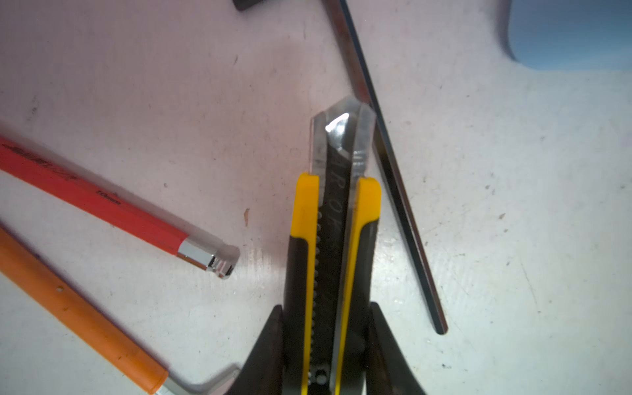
Is distance camera to the point at (72, 216) smaller than 0.061 meters?
(1) Yes
(2) No
Answer: 2
Is distance camera to the orange hex key near (68, 308) smaller than 0.066 meters?
(1) No
(2) Yes
Answer: 1
Is distance camera to the red hex key near (102, 205) smaller than 0.05 meters?
(1) No
(2) Yes
Answer: 1
Is distance camera to the black hex key near (393, 178) smaller than 0.05 meters?
(1) Yes
(2) No
Answer: 2
Is distance camera to the point at (536, 373) smaller than 0.3 meters?
(1) No
(2) Yes
Answer: 2
Is distance camera to the light blue box near (574, 30) smaller than 0.04 meters?
(1) Yes
(2) No
Answer: 2
For this image, determine the depth of the counter near (513, 205).
(1) 0.13 meters
(2) 0.07 meters
Answer: 1
